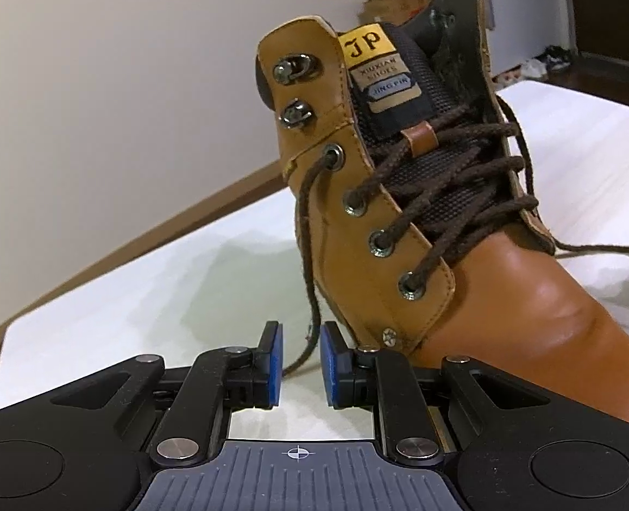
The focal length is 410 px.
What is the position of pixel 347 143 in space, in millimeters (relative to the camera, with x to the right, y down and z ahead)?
(13, -45, 157)

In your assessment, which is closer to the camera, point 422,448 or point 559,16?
point 422,448

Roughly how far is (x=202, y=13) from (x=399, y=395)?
1.783m

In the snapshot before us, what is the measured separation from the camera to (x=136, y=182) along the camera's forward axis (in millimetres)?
1631

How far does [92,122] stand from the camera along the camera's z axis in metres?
1.408

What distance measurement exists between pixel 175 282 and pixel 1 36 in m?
1.485

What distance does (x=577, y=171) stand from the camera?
1.157ft

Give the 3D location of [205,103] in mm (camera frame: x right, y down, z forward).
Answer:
(-475, -661, 1649)

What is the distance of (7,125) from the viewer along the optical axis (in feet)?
3.950

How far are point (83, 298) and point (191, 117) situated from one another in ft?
4.695

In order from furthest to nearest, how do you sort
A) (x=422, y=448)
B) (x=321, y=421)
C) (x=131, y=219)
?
(x=131, y=219) → (x=321, y=421) → (x=422, y=448)

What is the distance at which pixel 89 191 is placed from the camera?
1527mm

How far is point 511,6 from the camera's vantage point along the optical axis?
2021 millimetres

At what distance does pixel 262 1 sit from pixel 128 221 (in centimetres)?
116.7

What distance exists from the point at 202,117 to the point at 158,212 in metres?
0.472

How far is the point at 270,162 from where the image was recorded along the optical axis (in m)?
1.970

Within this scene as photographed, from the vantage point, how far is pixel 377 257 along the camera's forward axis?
0.545 ft

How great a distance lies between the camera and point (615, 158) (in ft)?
1.143

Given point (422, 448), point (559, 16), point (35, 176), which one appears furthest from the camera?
point (559, 16)

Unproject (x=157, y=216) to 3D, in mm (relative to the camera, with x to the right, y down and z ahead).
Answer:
(-718, -174, 1757)

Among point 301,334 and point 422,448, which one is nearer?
point 422,448

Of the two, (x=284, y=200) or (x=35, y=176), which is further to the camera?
(x=35, y=176)

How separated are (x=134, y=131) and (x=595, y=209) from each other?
1655 millimetres
